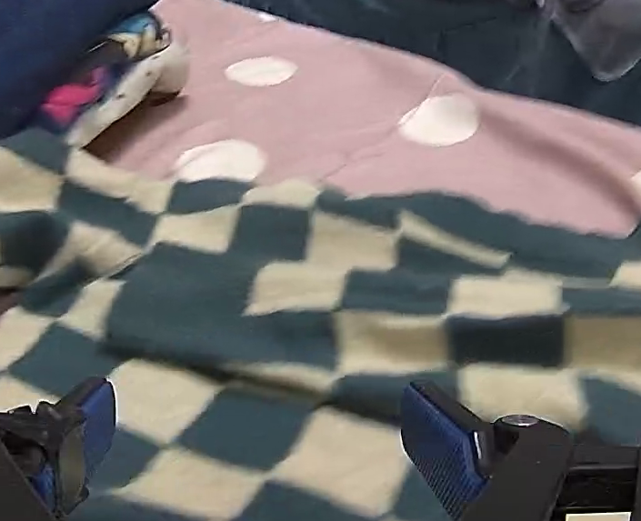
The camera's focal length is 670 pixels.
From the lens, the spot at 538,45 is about 0.891 m away.
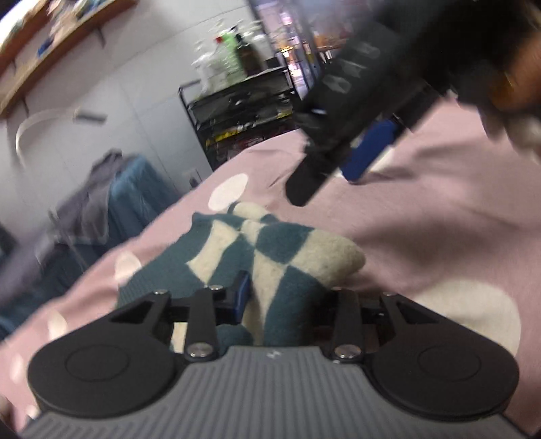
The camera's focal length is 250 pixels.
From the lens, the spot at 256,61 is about 0.686 m away.
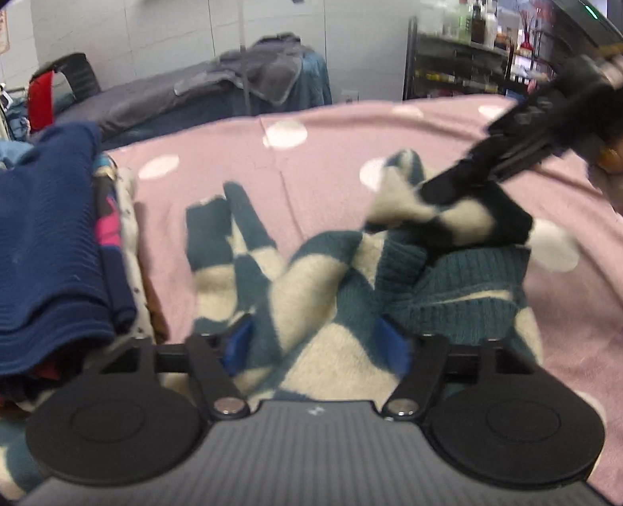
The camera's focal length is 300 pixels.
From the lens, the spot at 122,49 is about 1.162 m away.
